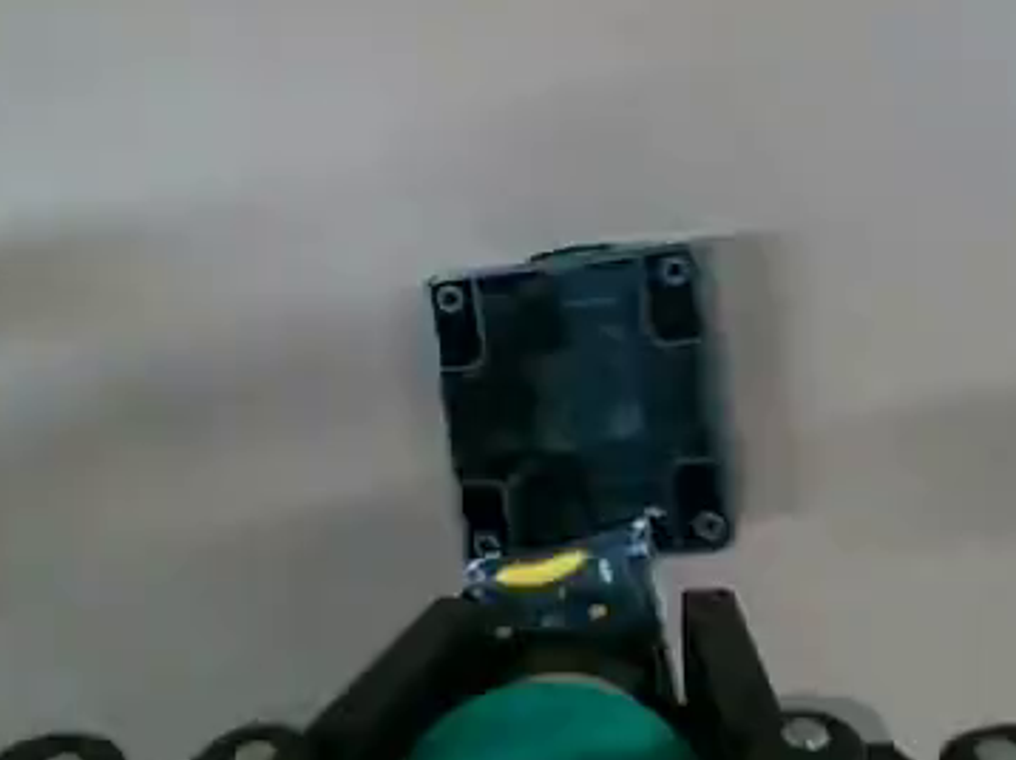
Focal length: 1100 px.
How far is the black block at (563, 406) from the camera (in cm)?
27.6
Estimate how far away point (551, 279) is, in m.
0.27
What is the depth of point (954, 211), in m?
0.29
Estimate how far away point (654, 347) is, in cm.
27.1
